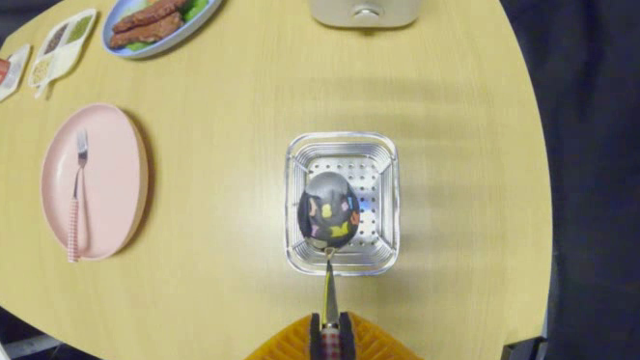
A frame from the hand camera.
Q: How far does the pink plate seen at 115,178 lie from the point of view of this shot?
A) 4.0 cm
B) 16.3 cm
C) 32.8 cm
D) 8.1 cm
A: C
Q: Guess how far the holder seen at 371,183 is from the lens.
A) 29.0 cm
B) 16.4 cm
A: A
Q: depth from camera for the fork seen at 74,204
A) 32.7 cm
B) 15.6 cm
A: A
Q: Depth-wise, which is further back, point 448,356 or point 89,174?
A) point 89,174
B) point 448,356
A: A
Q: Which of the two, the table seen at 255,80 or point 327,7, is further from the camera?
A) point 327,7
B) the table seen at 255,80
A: B
